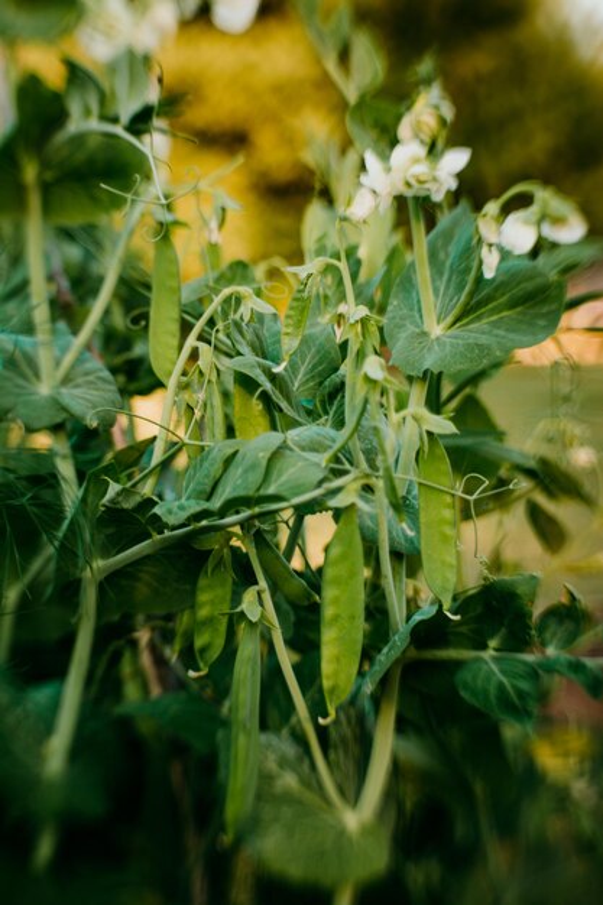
I'd like the real length of the green pea pod at <341, 610>, please.
approx. 7.0 cm
Can I get the width of the green pea pod at <341, 610>?
approx. 1.4 cm
How long is the young pea pod at <245, 729>, as best you can tell?
approx. 6.9 cm
Planning a pinch grasp: is the green leaf at <480, 314> narrower than the 3 cm finger gap? Write 1 for yes and 0 for no.
0
Jaw opening for the young pea pod at <245, 729>?
approx. 0.9 cm
How much is the distance from the young pea pod at <245, 729> to the green leaf at <480, 314>?
approx. 18.8 cm
